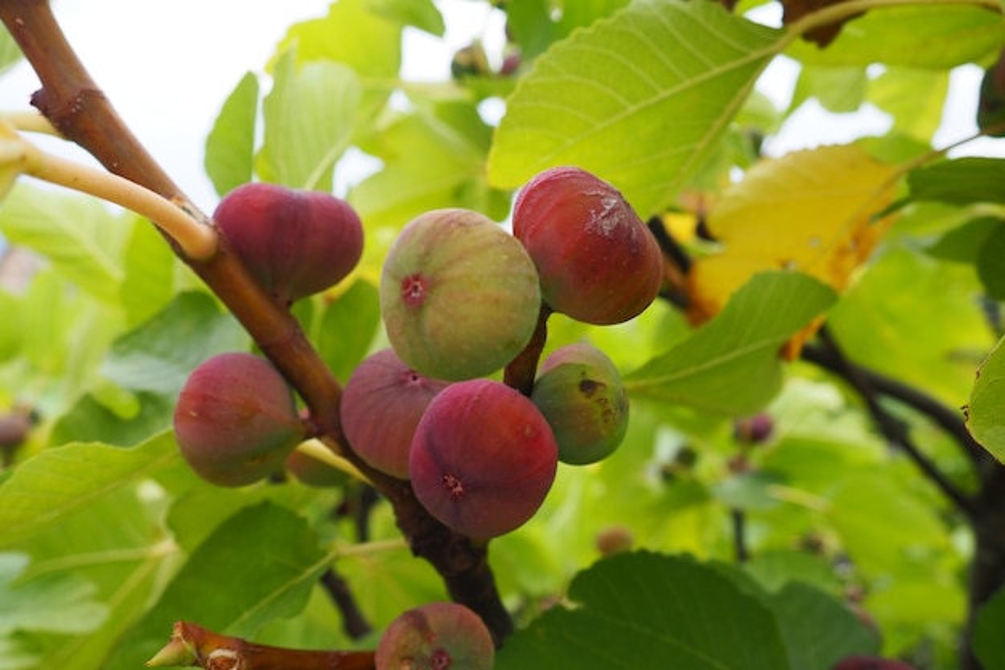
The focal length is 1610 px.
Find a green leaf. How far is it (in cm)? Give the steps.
Position in the image: (736, 347)
Edges: (633, 397), (822, 283)
Apparent size = √((822 - 633)² + (397 - 283)²) = 221 px
Physical size ≈ 7.9 cm
Depth = focal length · physical size / apparent size = 1610 · 7.9 / 221 = 57.6 cm
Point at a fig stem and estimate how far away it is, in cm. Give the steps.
Position in the image: (122, 196)
Edges: (20, 148), (215, 243)
Apparent size = √((215 - 20)² + (243 - 148)²) = 217 px
Physical size ≈ 5.9 cm
Depth = focal length · physical size / apparent size = 1610 · 5.9 / 217 = 43.8 cm
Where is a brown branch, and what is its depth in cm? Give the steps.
Position in the image: (885, 418)
Edges: (819, 331), (973, 516)
Apparent size = √((973 - 819)² + (516 - 331)²) = 241 px
Physical size ≈ 13.1 cm
Depth = focal length · physical size / apparent size = 1610 · 13.1 / 241 = 87.5 cm
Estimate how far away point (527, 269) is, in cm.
41.9
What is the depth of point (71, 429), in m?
0.667
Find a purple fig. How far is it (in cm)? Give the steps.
Position in the image: (588, 246)
Edges: (535, 177), (638, 314)
Apparent size = √((638 - 535)² + (314 - 177)²) = 171 px
Physical size ≈ 4.5 cm
Depth = focal length · physical size / apparent size = 1610 · 4.5 / 171 = 42.4 cm
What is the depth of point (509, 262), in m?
0.417
